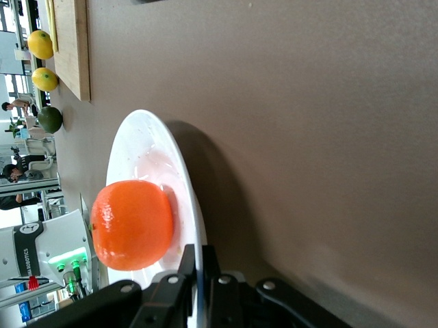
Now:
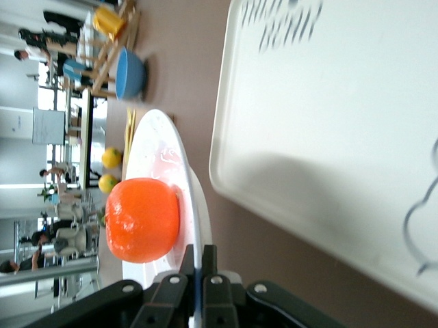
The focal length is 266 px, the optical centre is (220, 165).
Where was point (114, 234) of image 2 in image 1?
moved
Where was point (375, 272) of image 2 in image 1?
out of view
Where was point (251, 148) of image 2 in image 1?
out of view
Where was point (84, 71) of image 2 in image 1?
out of view
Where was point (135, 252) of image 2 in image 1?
moved
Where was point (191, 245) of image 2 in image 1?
on the gripper
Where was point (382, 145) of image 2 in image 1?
out of view
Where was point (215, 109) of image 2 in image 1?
out of view
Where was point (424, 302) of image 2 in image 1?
out of view
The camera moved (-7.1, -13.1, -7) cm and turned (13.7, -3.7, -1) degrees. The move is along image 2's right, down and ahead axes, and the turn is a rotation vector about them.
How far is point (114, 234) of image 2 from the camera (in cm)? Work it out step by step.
In image 1: it moved, so can't triangulate
Estimated depth: about 19.2 cm
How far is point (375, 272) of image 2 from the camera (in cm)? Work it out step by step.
In image 1: out of view, so can't triangulate
Estimated depth: about 19.1 cm
